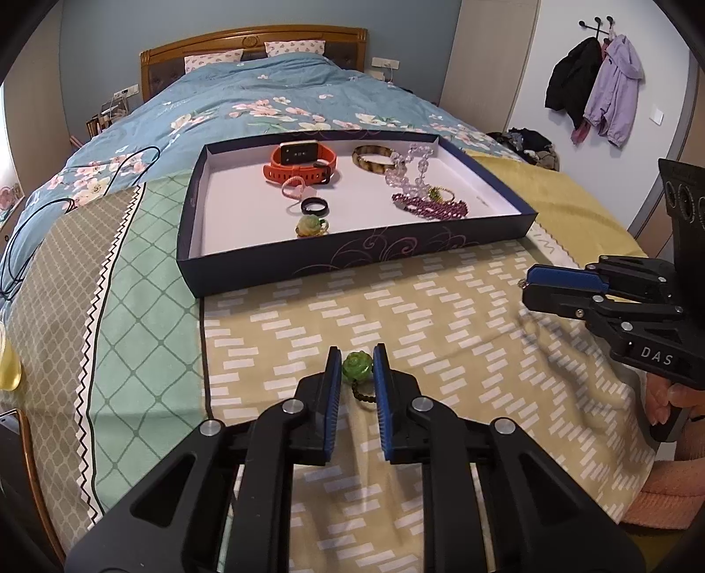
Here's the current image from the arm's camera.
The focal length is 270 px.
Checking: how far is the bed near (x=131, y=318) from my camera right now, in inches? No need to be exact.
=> Around 5 in.
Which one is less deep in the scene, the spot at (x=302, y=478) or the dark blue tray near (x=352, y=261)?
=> That's the spot at (x=302, y=478).
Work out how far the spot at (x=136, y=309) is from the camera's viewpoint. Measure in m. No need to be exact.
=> It's about 0.13 m away.
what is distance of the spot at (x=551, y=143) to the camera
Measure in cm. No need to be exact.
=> Somewhere near 123 cm.
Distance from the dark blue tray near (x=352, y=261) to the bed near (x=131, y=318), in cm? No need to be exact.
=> About 15 cm apart.
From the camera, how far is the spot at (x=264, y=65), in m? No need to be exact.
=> I'd estimate 1.27 m.
